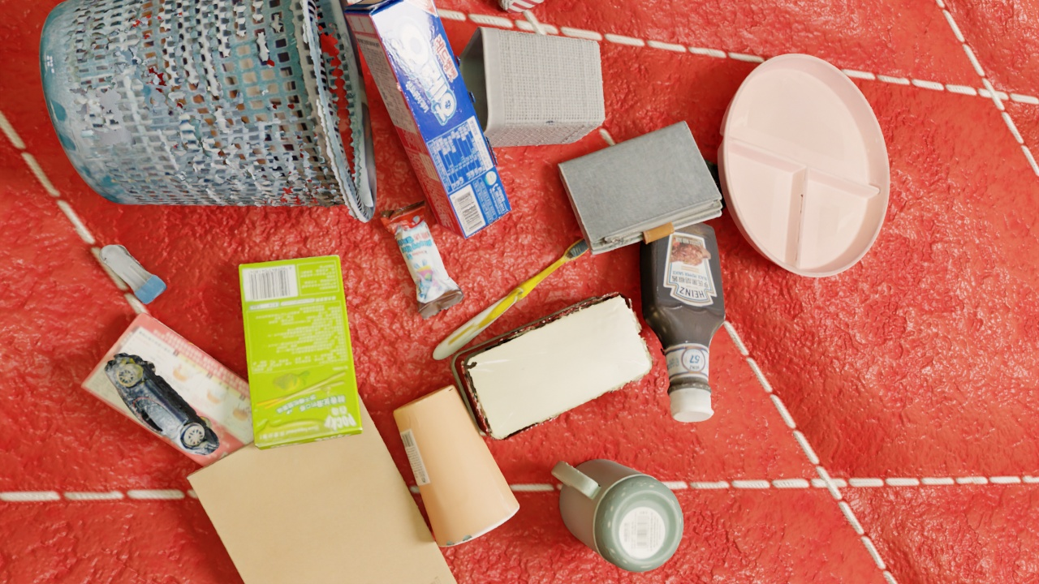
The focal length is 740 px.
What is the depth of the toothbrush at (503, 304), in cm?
70.0
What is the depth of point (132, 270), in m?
0.61
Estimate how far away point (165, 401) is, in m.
0.56
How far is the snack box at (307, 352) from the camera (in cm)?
62.4
